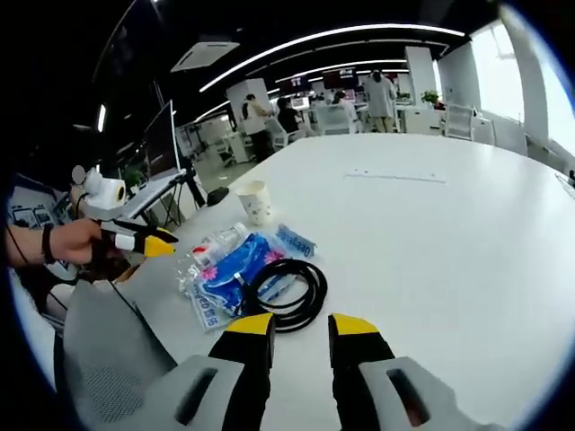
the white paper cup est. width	57 millimeters
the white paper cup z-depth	364 millimeters
